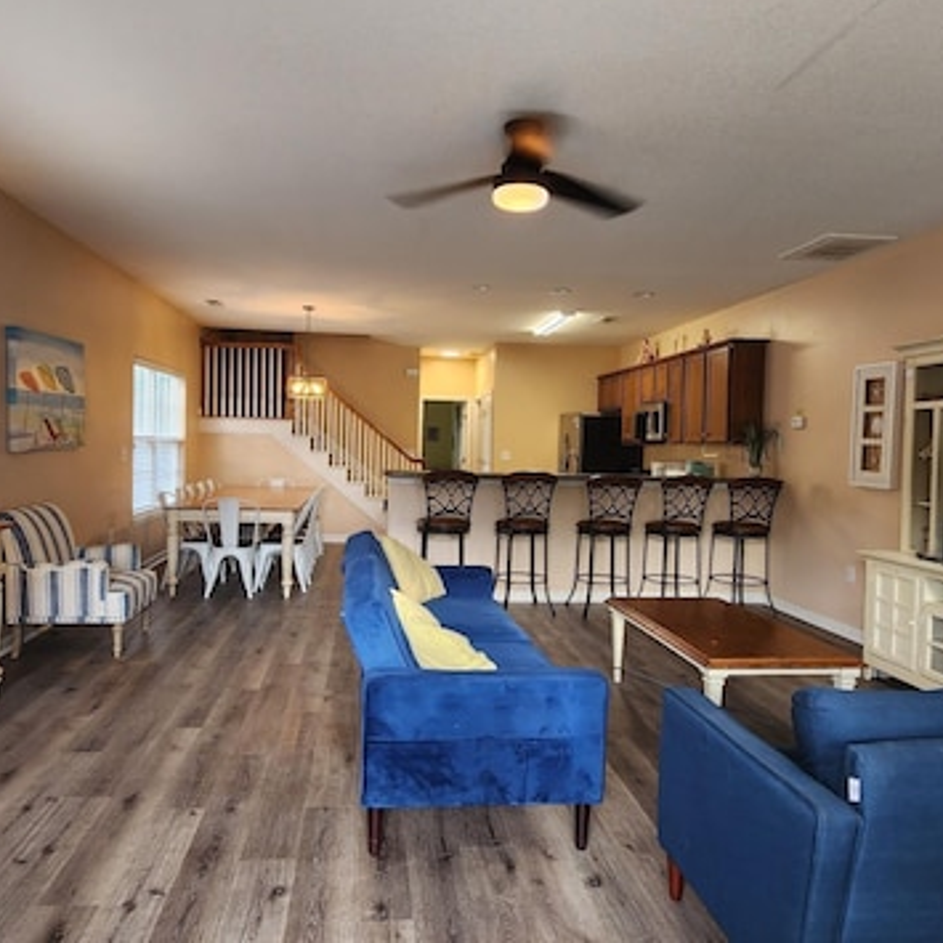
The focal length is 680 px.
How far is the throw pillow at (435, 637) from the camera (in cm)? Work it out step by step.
Edge pixels: (391, 591), (495, 669)
Real size ≈ 47.1 cm
Apparent size = sqrt((495 - 391)^2 + (669 - 591)^2) = 130 px
Distance = focal length * real size / apparent size = 680 * 47.1 / 130 = 246.4 cm
